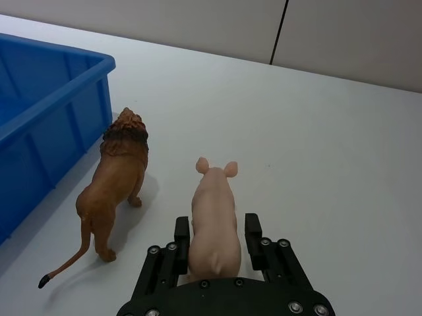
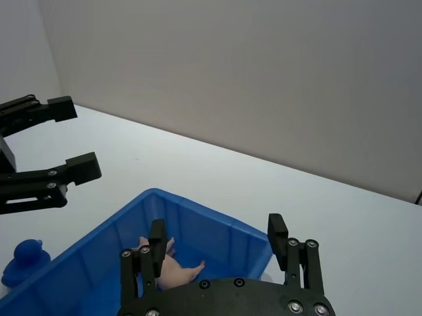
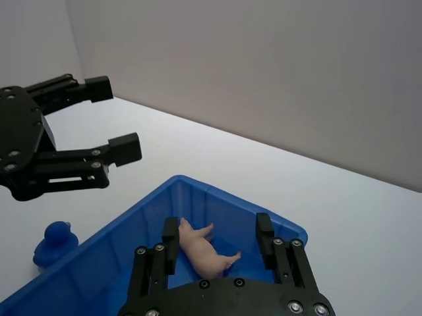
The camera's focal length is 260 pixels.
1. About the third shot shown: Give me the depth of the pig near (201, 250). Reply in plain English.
The pig near (201, 250) sits about 29.3 cm away.
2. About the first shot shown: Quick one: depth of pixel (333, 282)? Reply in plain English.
Close to 18.3 cm.
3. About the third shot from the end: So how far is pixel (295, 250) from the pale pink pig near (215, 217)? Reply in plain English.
8.3 cm
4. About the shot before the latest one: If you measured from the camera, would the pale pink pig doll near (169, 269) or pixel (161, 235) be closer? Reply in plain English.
It's pixel (161, 235).
